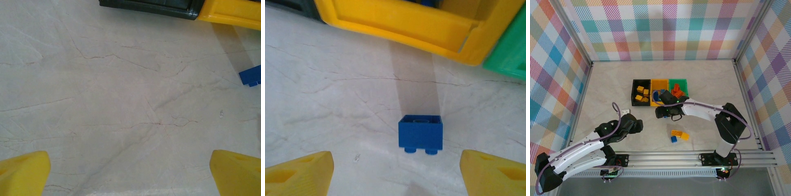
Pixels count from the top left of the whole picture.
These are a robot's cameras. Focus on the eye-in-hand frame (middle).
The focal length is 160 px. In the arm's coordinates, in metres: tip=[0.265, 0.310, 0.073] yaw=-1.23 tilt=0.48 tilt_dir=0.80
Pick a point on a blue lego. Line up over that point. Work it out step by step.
Blue lego: at (420, 132)
Where the gripper would land: (403, 145)
Gap right in the image ≈ 0.013 m
Gap up in the image ≈ 0.009 m
Image right, in the arm's axes = (cos(yaw), sin(yaw)) = (cos(-1.23), sin(-1.23)) = (0.334, -0.942)
Image up, in the arm's axes = (-sin(yaw), cos(yaw)) = (0.942, 0.334)
Move = gap right × image right + gap up × image up = 0.013 × (0.334, -0.942) + 0.009 × (0.942, 0.334) = (0.013, -0.009) m
Target = tip + move = (0.265, 0.310) + (0.013, -0.009) = (0.278, 0.301) m
Length of the move = √(0.013² + (-0.009)²) = 0.016 m
Lined up to begin with (within 0.02 m)? 0.016 < 0.02, so yes
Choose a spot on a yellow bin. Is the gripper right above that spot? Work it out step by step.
Yellow bin: at (399, 20)
Where the gripper would land: (403, 145)
Gap right in the image ≈ 0.002 m
Gap up in the image ≈ 0.082 m
Image right, in the arm's axes = (cos(yaw), sin(yaw)) = (cos(-1.23), sin(-1.23)) = (0.334, -0.942)
Image up, in the arm's axes = (-sin(yaw), cos(yaw)) = (0.942, 0.334)
Move = gap right × image right + gap up × image up = 0.002 × (0.334, -0.942) + 0.082 × (0.942, 0.334) = (0.078, 0.026) m
Target = tip + move = (0.265, 0.310) + (0.078, 0.026) = (0.343, 0.336) m
Length of the move = √(0.078² + 0.026²) = 0.082 m
Lined up (within 0.02 m)? 0.082 ≥ 0.02, so no
